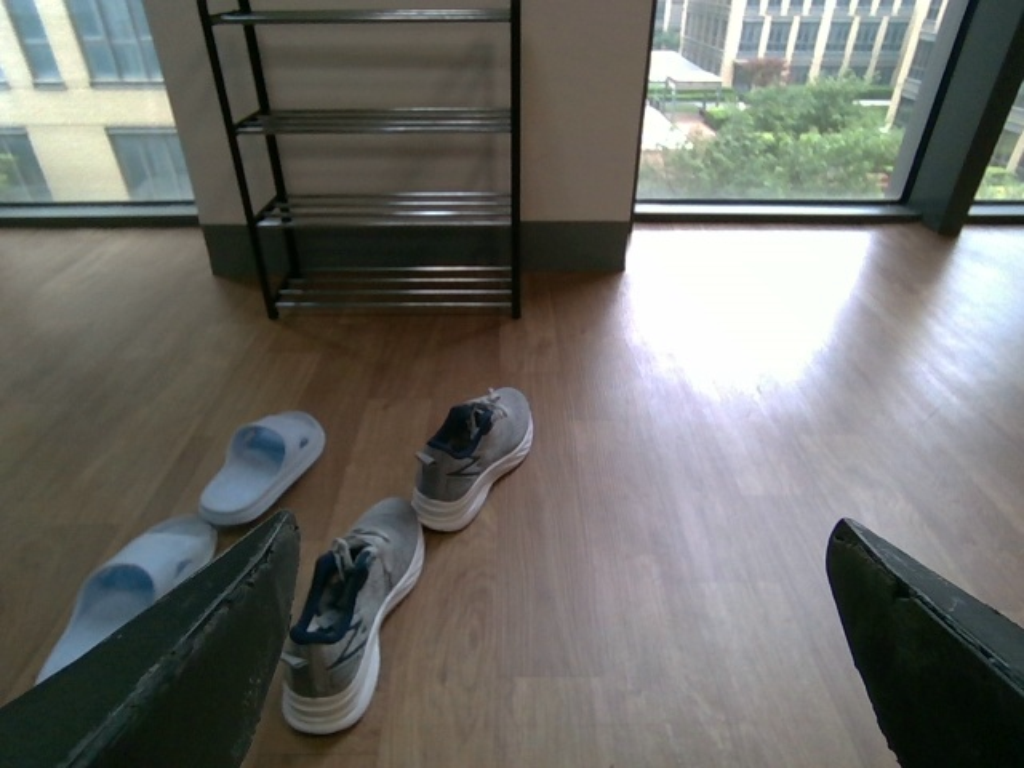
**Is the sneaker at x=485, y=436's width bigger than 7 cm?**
yes

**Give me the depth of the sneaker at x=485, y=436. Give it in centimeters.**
81.5 cm.

